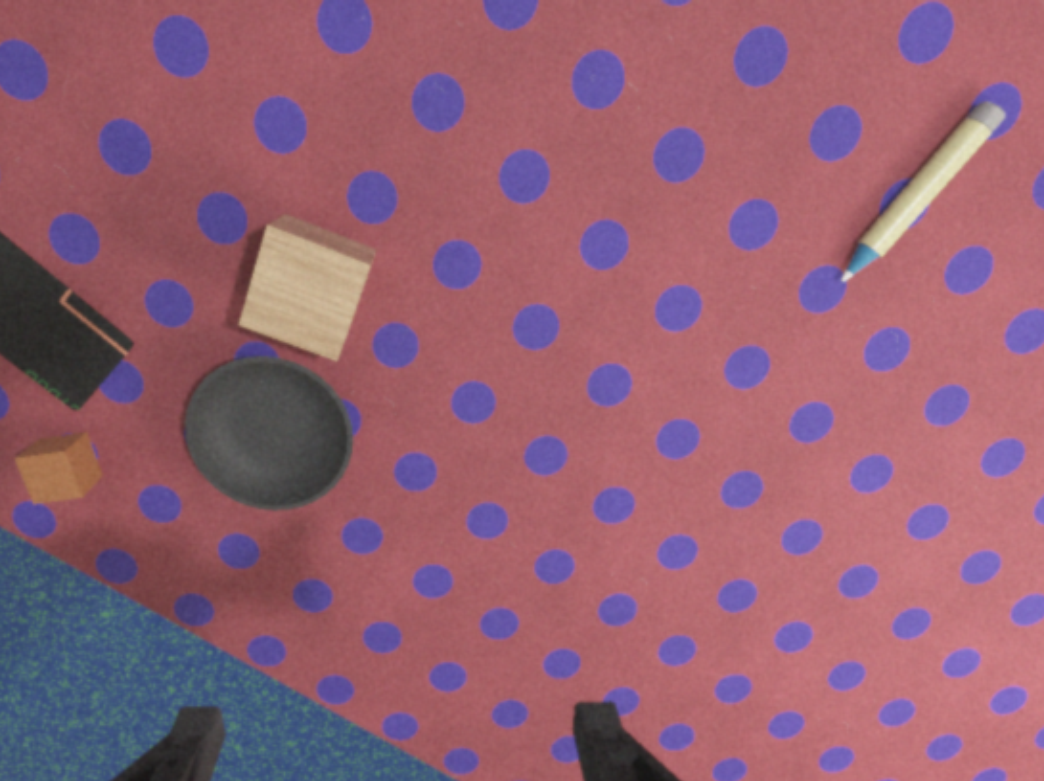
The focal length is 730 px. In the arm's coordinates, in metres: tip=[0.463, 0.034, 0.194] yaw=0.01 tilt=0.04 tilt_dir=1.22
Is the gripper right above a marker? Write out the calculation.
Marker: at (926, 184)
Spot straight below the gripper: (415, 355)
Offset right in the picture ≈ 0.243 m
Offset up in the picture ≈ 0.082 m
Picture right, in the arm's axes = (cos(yaw), sin(yaw)) = (cos(0.01), sin(0.01)) = (1.000, 0.010)
Picture up, in the arm's axes = (-sin(yaw), cos(yaw)) = (-0.010, 1.000)
Move = offset right * picture right + offset up * picture up = 0.243 * (1.000, 0.010) + 0.082 * (-0.010, 1.000) = (0.242, 0.084) m
Target = tip + move = (0.463, 0.034) + (0.242, 0.084) = (0.705, 0.118) m
Length of the move = sqrt(0.242^2 + 0.084^2) = 0.256 m
Lined up (within 0.02 m)? 0.256 >= 0.02, so no
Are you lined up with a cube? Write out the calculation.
Cube: at (307, 286)
Spot straight below the gripper: (415, 355)
Offset right in the picture ≈ -0.047 m
Offset up in the picture ≈ 0.045 m
Picture right, in the arm's axes = (cos(yaw), sin(yaw)) = (cos(0.01), sin(0.01)) = (1.000, 0.010)
Picture up, in the arm's axes = (-sin(yaw), cos(yaw)) = (-0.010, 1.000)
Move = offset right * picture right + offset up * picture up = -0.047 * (1.000, 0.010) + 0.045 * (-0.010, 1.000) = (-0.047, 0.045) m
Target = tip + move = (0.463, 0.034) + (-0.047, 0.045) = (0.416, 0.079) m
Length of the move = sqrt((-0.047)^2 + 0.045^2) = 0.065 m
Lined up (within 0.02 m)? 0.065 >= 0.02, so no
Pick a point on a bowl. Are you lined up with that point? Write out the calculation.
Bowl: at (269, 433)
Spot straight below the gripper: (415, 355)
Offset right in the picture ≈ -0.080 m
Offset up in the picture ≈ -0.041 m
Picture right, in the arm's axes = (cos(yaw), sin(yaw)) = (cos(0.01), sin(0.01)) = (1.000, 0.010)
Picture up, in the arm's axes = (-sin(yaw), cos(yaw)) = (-0.010, 1.000)
Move = offset right * picture right + offset up * picture up = -0.080 * (1.000, 0.010) + (-0.041) * (-0.010, 1.000) = (-0.080, -0.042) m
Target = tip + move = (0.463, 0.034) + (-0.080, -0.042) = (0.383, -0.008) m
Length of the move = sqrt((-0.080)^2 + (-0.042)^2) = 0.090 m
Lined up (within 0.02 m)? 0.090 >= 0.02, so no
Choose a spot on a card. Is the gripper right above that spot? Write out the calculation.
Card: at (31, 318)
Spot straight below the gripper: (415, 355)
Offset right in the picture ≈ -0.196 m
Offset up in the picture ≈ 0.023 m
Picture right, in the arm's axes = (cos(yaw), sin(yaw)) = (cos(0.01), sin(0.01)) = (1.000, 0.010)
Picture up, in the arm's axes = (-sin(yaw), cos(yaw)) = (-0.010, 1.000)
Move = offset right * picture right + offset up * picture up = -0.196 * (1.000, 0.010) + 0.023 * (-0.010, 1.000) = (-0.196, 0.021) m
Target = tip + move = (0.463, 0.034) + (-0.196, 0.021) = (0.267, 0.055) m
Length of the move = sqrt((-0.196)^2 + 0.021^2) = 0.197 m
Lined up (within 0.02 m)? 0.197 >= 0.02, so no
